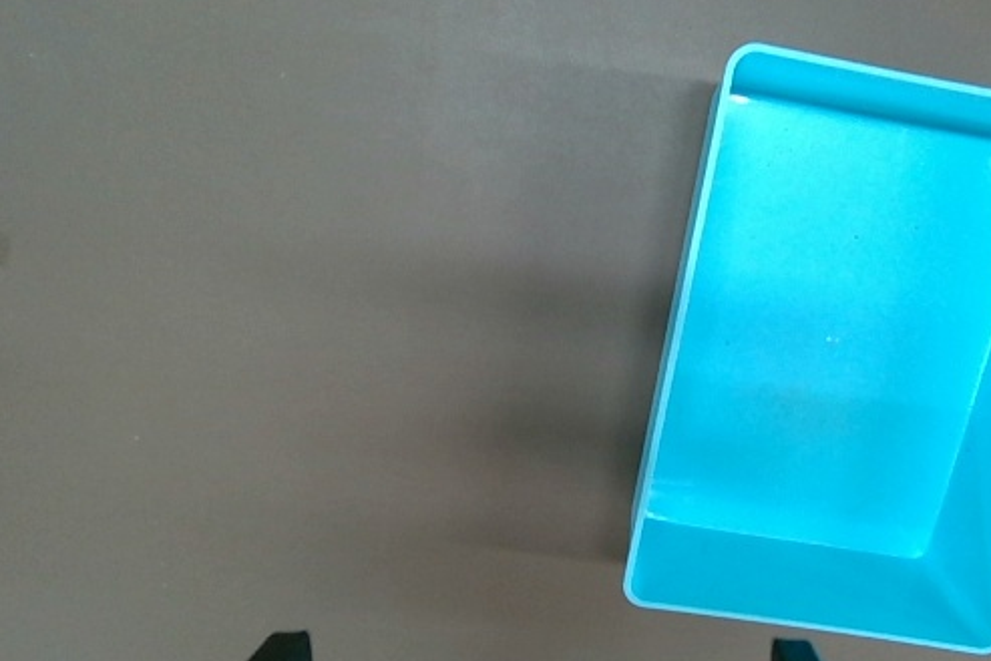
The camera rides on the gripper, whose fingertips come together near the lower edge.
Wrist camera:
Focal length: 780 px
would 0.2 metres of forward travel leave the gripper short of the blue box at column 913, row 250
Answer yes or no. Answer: yes
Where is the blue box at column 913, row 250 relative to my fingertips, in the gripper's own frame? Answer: Go 21.8 centimetres to the right, 10.1 centimetres up and 35.2 centimetres forward.
